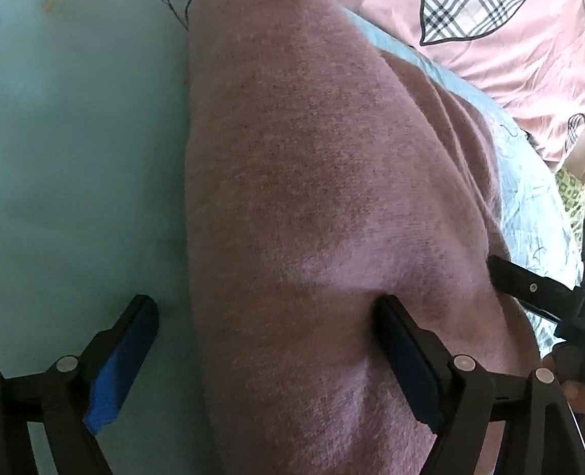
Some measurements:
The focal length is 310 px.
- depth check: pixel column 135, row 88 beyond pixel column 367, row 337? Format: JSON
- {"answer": true}
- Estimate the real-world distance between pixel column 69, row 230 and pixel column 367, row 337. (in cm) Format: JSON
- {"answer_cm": 11}
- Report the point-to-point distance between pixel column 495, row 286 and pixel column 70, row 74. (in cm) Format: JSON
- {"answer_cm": 26}
